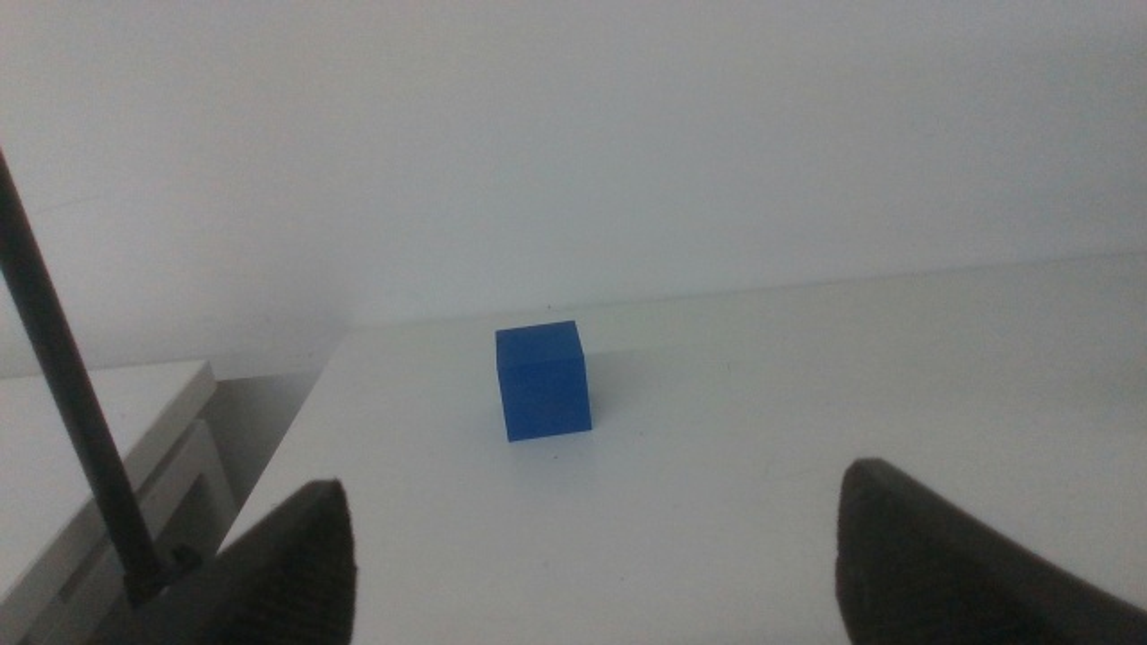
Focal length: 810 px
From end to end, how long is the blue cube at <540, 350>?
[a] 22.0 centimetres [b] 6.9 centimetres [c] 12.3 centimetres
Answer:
[b] 6.9 centimetres
